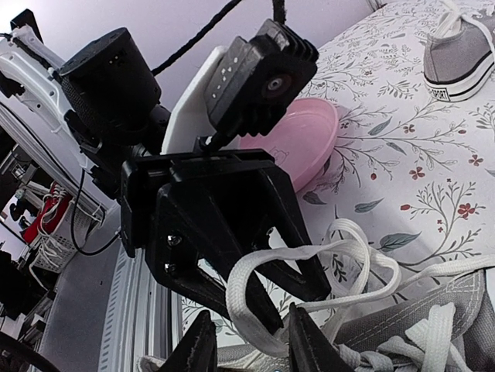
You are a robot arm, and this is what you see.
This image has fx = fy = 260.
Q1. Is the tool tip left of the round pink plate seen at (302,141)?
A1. yes

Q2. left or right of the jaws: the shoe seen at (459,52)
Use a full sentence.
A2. In the photo, the shoe seen at (459,52) is found to the right of the gripper.

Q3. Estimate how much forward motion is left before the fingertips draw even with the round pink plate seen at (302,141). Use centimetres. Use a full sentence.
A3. The axial distance from the jaws to the round pink plate seen at (302,141) is 26cm.

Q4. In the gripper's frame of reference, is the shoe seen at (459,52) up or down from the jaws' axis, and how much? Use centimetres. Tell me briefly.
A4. It's 13cm up.

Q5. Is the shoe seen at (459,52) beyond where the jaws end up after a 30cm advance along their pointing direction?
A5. no

